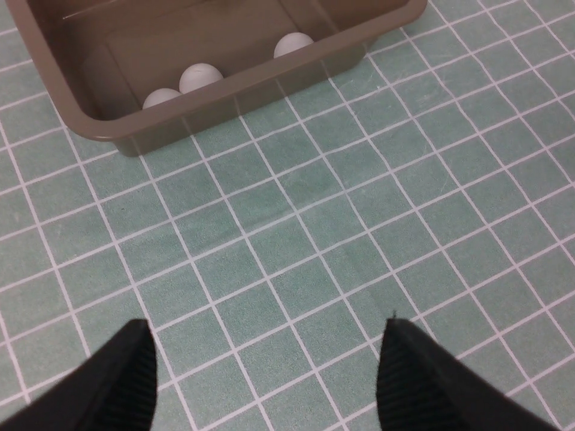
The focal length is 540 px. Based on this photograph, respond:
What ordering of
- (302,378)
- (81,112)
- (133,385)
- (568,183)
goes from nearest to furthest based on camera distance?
(133,385) < (81,112) < (302,378) < (568,183)

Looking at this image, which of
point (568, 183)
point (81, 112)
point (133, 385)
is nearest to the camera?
point (133, 385)

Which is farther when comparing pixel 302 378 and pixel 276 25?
pixel 276 25

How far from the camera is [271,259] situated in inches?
17.00

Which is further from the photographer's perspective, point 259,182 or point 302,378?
point 259,182

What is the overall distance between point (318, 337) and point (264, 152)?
16.6 centimetres

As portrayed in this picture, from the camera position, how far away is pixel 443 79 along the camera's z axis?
0.532m

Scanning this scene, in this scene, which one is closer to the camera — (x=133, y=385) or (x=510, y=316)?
(x=133, y=385)

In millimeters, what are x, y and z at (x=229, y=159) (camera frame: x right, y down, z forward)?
(-50, -48, 464)

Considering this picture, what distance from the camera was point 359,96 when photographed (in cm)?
51.0

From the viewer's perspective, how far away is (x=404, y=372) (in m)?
0.102

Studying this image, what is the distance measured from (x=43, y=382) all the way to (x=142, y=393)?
0.315m

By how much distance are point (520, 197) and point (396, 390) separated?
16.78 inches

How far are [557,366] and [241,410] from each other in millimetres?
245

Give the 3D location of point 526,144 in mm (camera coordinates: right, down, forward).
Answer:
(219, -65, 512)

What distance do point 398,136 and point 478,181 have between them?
80 mm

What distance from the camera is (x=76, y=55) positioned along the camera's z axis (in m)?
0.481

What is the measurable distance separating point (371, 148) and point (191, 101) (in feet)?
0.599

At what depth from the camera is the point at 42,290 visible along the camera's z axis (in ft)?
1.302

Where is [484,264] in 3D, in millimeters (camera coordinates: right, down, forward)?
(162, 41, 456)

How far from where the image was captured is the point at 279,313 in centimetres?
41.4

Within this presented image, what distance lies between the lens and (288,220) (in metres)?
0.448

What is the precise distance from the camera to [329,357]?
1.332ft
